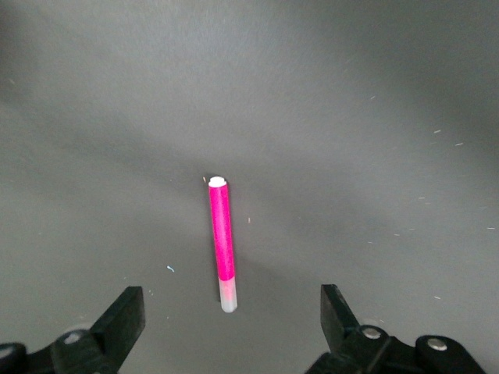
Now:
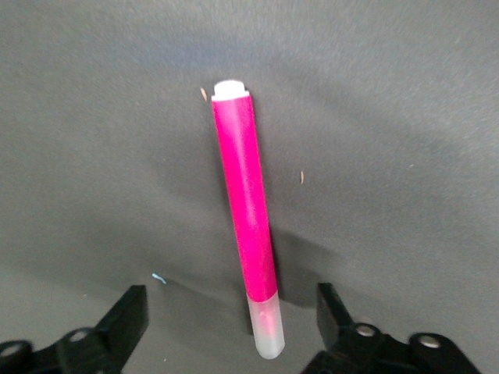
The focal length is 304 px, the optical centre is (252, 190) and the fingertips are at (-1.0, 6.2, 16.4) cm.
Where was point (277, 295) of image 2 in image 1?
[234, 276]
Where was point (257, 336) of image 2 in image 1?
[222, 300]
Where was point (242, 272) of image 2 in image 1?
[217, 266]
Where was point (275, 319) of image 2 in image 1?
[232, 290]
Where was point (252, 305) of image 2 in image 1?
[221, 283]
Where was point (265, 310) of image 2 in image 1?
[228, 285]
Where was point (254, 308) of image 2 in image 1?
[222, 285]
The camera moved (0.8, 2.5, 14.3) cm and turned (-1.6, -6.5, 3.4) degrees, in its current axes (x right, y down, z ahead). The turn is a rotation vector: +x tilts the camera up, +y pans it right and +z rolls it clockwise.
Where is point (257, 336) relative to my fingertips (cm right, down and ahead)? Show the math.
Same point in image 1: (222, 300)
Lens distortion: small
With the camera's turn undone = (222, 300) rotated by (1.6, 6.5, -3.4) degrees = (263, 291)
Shift in y = 291 - 336 = -45 px
Pixels from centre = 291 - 190 = 101 px
Depth = (focal length * move down - pixels from centre * move ahead) / shift = (304 * 2.5 - 101 * 14.3) / (-45) = (760 - 1444.3) / (-45) = -684.3 / (-45) = 15.2 cm
Right of the camera = (x - centre x) * depth / focal length = (257 - 252) * 15.2 / 304 = 0.2 cm
Down from the camera = (y - centre y) * depth / focal length = (336 - 190) * 15.2 / 304 = 7.3 cm
Offset = (right, down, depth) - fingertips = (0.2, 7.3, 15.2) - (-1.0, 6.2, 16.4) = (1.2, 1.1, -1.2) cm
Between the fingers? maybe
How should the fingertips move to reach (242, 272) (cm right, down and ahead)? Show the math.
Same point in image 1: (217, 266)
Lens distortion: small, but there's too little parallax to triangulate reliably
Estimated depth: about 14.6 cm
Right of the camera = (x - centre x) * depth / focal length = (242 - 252) * 14.6 / 304 = -0.5 cm
Down from the camera = (y - centre y) * depth / focal length = (272 - 190) * 14.6 / 304 = 3.9 cm
Offset = (right, down, depth) - fingertips = (-0.5, 3.9, 14.6) - (-1.0, 6.2, 16.4) = (0.5, -2.3, -1.8) cm
Between the fingers? no
